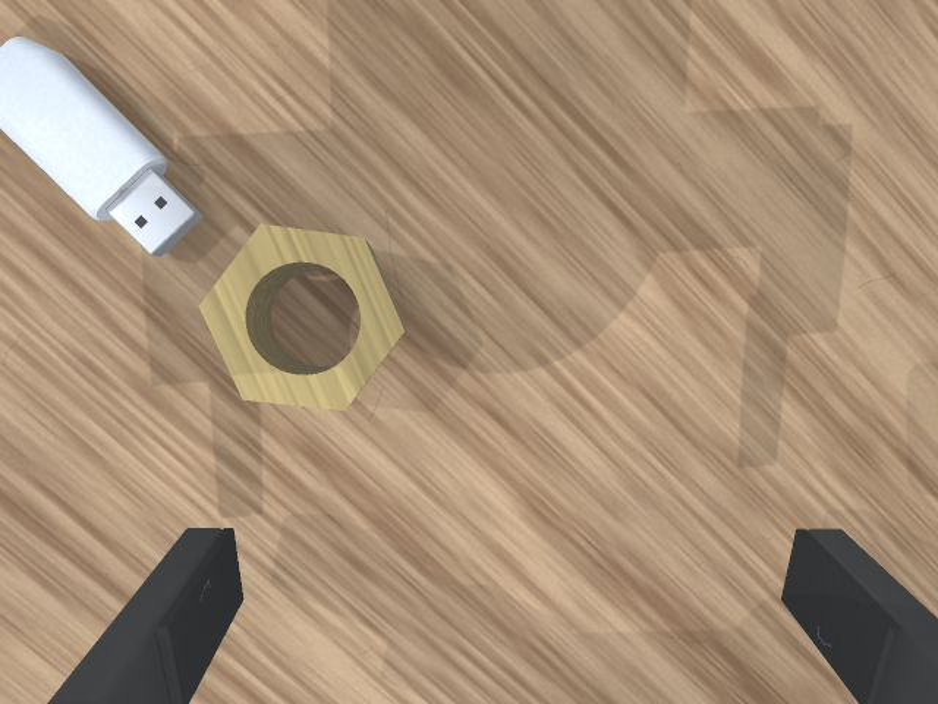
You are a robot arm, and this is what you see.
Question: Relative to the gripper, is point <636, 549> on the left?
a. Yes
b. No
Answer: b

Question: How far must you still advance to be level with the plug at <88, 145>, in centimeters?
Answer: 2.2 centimeters

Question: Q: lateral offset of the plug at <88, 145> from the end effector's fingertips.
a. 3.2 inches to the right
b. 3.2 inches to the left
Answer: b

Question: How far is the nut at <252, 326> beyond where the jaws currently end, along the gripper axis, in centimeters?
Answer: 1.1 centimeters

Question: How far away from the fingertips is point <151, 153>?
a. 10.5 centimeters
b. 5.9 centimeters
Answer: a

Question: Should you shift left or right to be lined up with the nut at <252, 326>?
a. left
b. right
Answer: a

